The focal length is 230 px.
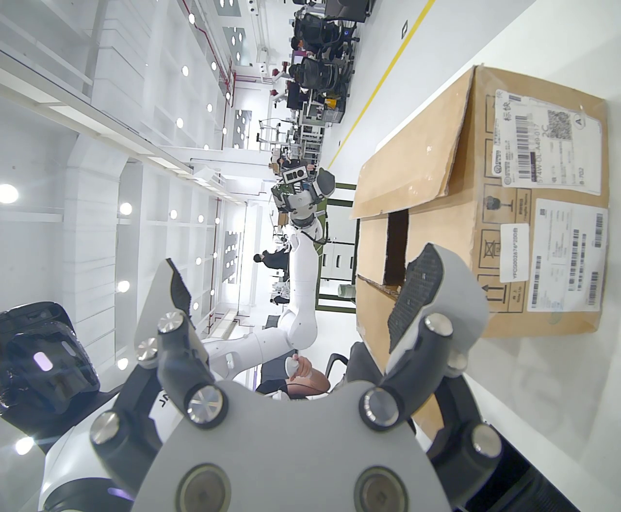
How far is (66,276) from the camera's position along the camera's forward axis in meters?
3.088

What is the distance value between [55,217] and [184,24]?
14.289ft

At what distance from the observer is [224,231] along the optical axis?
678.7 centimetres

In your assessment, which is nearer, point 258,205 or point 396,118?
point 396,118

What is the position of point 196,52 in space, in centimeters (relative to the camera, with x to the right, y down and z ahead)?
(-220.4, -413.4, 473.7)

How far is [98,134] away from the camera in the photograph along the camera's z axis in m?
3.268

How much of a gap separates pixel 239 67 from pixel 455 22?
630.5 centimetres

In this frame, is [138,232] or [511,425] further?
[138,232]

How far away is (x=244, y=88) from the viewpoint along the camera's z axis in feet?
20.140

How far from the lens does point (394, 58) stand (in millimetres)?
2109

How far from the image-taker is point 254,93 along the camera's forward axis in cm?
611.7

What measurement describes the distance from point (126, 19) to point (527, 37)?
512.3 centimetres

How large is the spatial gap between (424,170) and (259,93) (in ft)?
23.583

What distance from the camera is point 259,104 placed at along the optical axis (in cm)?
615.0

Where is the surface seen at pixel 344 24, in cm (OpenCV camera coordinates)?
(73.6, -363.6, 356.9)

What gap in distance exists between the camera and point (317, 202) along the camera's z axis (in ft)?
1.764

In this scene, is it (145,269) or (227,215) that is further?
(227,215)

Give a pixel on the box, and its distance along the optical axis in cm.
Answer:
[533,204], 17.6 cm
